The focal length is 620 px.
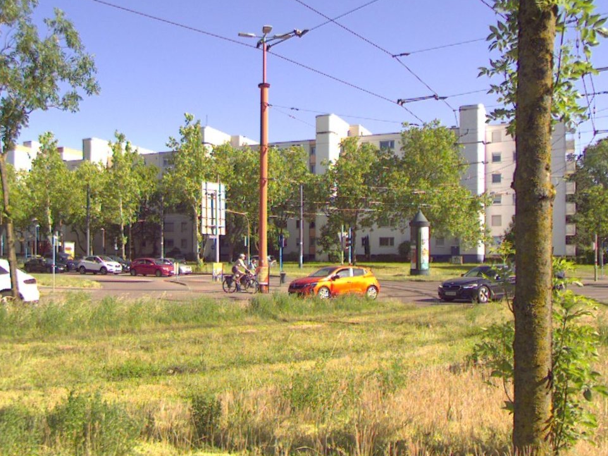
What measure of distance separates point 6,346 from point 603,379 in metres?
7.31

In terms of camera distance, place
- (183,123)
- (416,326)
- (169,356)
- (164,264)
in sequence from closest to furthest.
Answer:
(169,356), (416,326), (164,264), (183,123)

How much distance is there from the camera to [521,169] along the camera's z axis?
3.82m

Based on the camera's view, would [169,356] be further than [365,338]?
No

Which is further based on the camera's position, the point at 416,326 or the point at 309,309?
the point at 309,309

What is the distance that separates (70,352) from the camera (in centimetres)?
784

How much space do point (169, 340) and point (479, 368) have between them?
430 cm

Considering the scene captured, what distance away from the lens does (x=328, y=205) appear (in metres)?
76.0

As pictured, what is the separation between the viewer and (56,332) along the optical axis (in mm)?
9683

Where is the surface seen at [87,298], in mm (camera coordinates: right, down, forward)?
(-4550, 1432, 12615)

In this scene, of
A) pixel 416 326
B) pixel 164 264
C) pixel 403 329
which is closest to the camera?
pixel 403 329

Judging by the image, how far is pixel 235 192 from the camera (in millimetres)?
72540

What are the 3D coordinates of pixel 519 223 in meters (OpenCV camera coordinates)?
(1.24, -0.02, 3.83)

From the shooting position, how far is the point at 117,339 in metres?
8.60

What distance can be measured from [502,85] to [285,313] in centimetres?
1079

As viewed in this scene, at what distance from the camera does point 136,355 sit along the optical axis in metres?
7.66

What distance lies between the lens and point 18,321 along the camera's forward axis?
10.2 m

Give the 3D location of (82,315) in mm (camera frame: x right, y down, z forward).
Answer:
(-4058, 1545, 10965)

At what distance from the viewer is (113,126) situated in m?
60.1

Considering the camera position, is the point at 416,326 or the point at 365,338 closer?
the point at 365,338

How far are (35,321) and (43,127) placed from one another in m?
59.5

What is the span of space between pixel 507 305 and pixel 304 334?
637 cm

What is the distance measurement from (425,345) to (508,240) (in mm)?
5739
